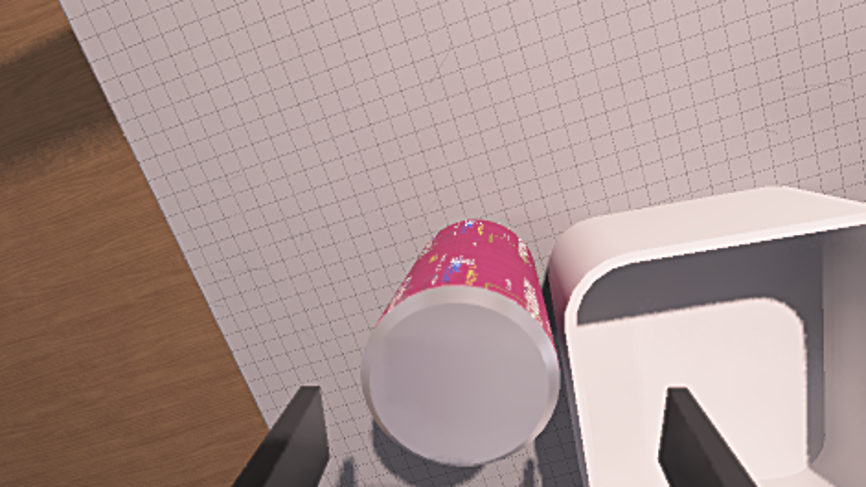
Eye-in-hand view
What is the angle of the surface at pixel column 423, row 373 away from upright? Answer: Around 90°.
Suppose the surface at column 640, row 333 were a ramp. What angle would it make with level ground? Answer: Around 0°.
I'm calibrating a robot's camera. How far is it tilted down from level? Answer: Around 75°.
